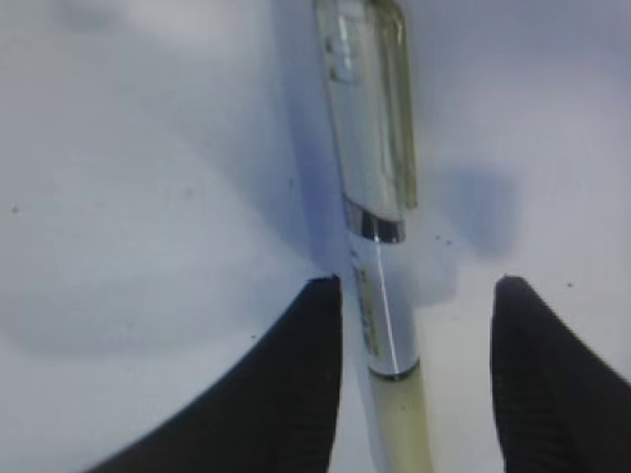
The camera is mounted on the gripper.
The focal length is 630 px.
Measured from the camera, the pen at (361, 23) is 0.109 m away.
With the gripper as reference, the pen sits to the left.
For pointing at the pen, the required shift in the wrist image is up.
